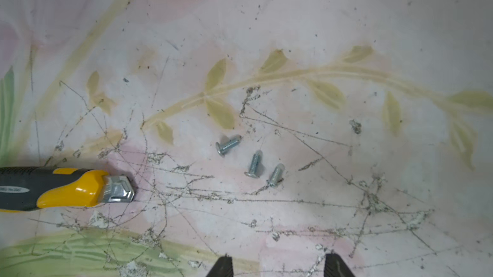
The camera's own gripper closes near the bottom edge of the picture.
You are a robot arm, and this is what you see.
Q: Relative to the hand, does the screw located at (254, 163) fall on the left or right? Reply in plain English.
A: That's left.
